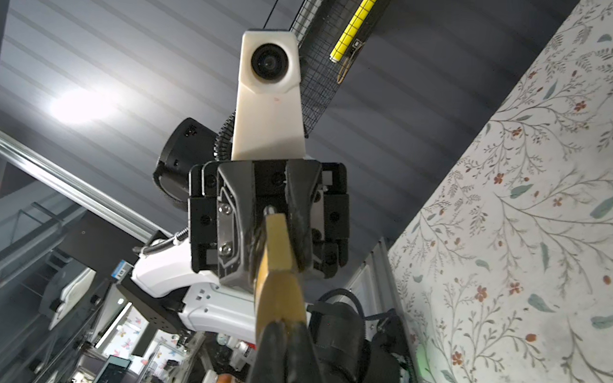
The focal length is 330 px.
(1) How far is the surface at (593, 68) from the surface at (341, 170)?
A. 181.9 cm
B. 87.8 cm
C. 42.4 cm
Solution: C
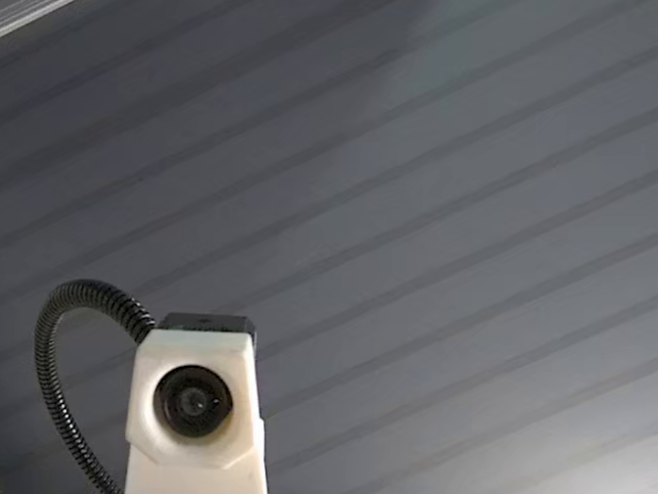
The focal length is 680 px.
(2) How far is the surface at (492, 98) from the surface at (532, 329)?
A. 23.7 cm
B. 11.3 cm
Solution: A
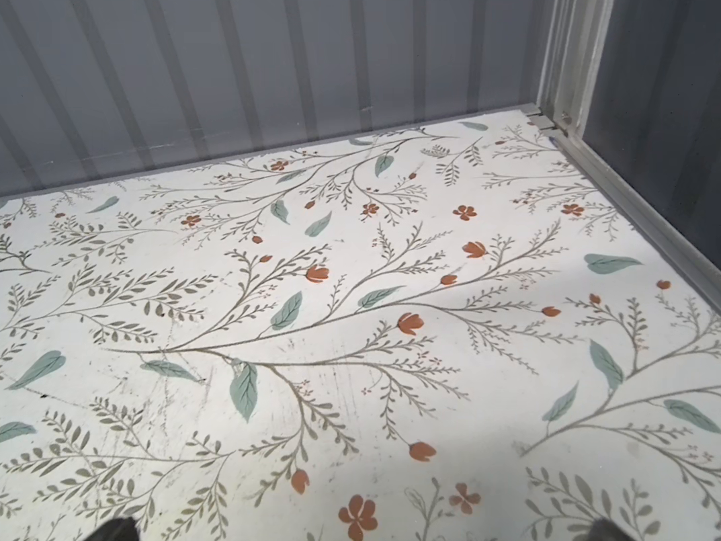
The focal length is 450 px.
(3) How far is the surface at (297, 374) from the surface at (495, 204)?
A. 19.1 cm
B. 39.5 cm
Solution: A
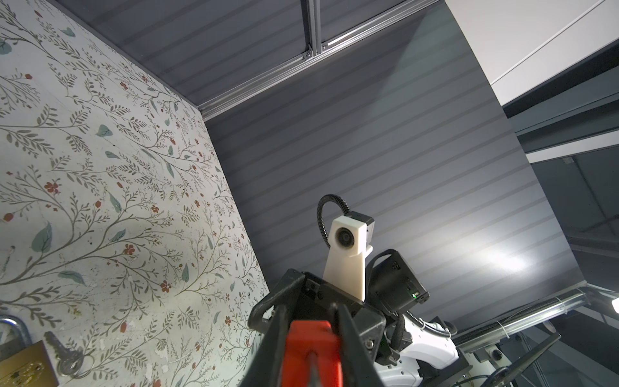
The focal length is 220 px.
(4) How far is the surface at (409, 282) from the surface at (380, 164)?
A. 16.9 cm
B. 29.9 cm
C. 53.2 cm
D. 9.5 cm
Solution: C
